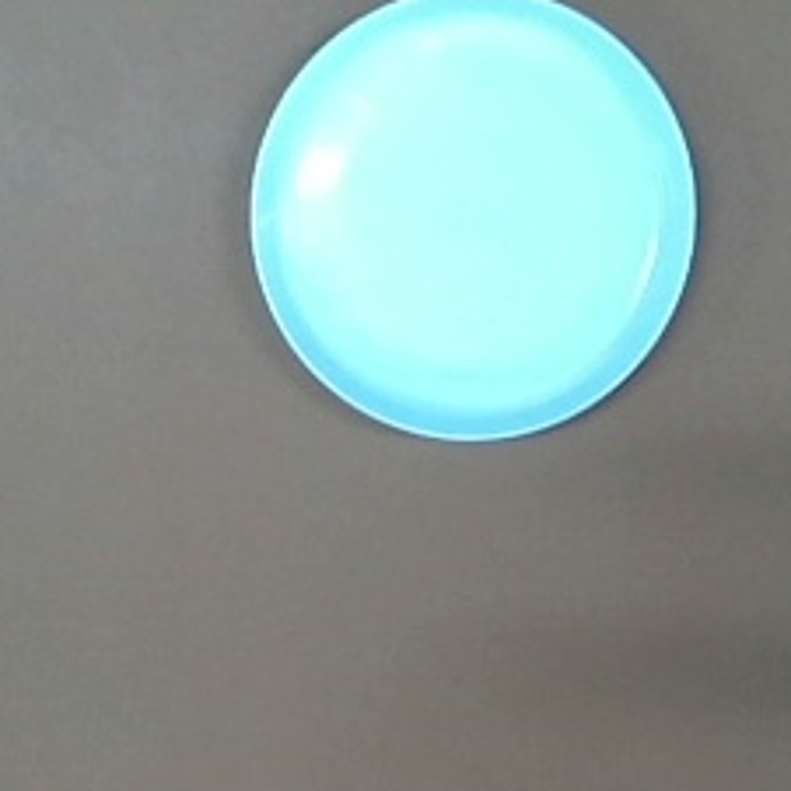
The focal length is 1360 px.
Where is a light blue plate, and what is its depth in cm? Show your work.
Position in the image: (474, 183)
Opposite edges: (253, 213), (694, 213)
Span in the image = 694 - 253 = 441 px
True span ≈ 18.6 cm
Depth = focal length · true span / span in the image = 1360 · 18.6 / 441 = 57.4 cm
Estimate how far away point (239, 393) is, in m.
0.600
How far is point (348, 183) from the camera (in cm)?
57.8
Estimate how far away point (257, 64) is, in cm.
57.4
